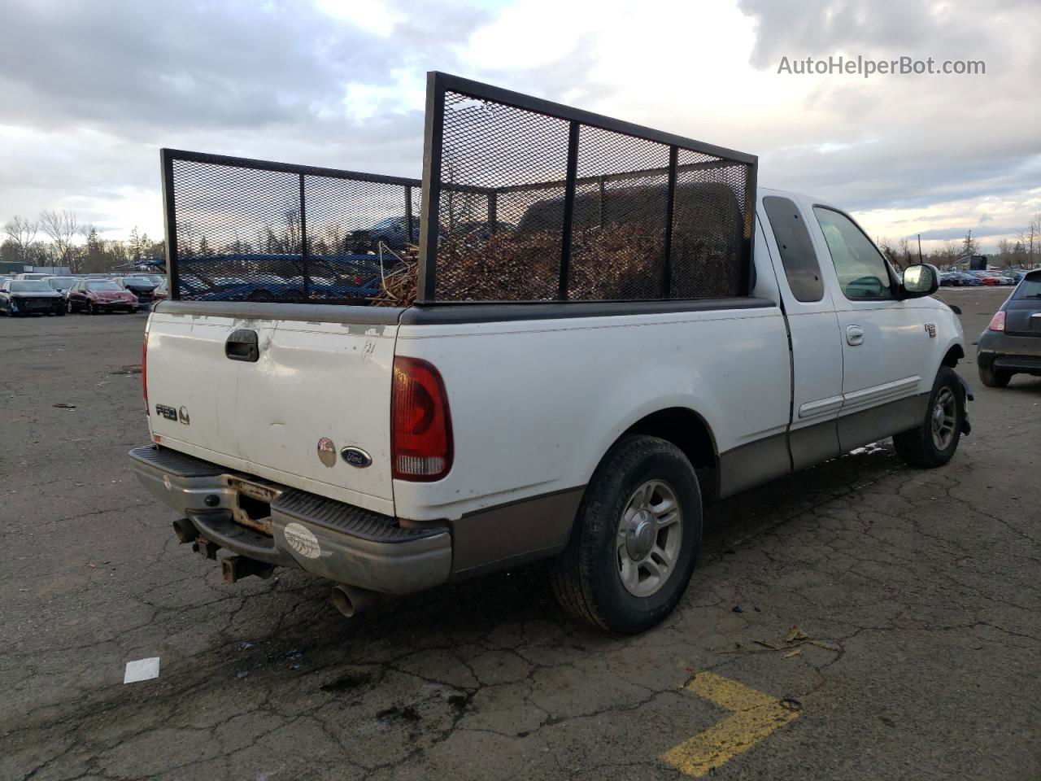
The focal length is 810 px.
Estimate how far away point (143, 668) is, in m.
3.342
